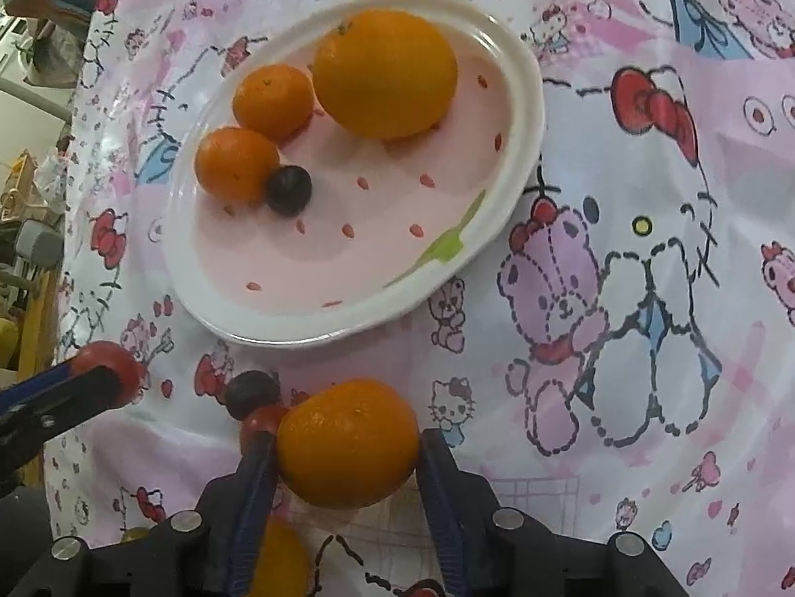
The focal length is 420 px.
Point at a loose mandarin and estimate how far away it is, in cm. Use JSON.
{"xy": [350, 442], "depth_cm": 10.3}
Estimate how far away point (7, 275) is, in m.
1.10
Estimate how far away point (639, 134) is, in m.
0.11
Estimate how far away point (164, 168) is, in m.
0.24
